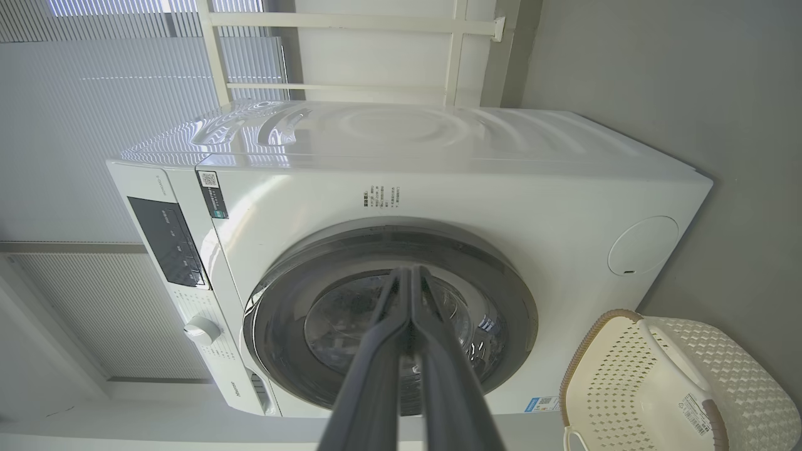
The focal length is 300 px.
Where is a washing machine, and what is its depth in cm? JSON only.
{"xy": [293, 196], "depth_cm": 36.8}
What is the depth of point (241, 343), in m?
0.524
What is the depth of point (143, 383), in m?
1.566
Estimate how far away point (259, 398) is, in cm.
62.0
